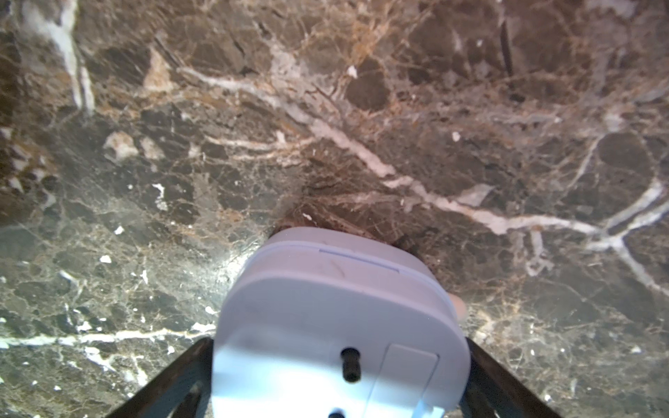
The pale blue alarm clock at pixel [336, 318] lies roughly 3 cm from the fingertips.
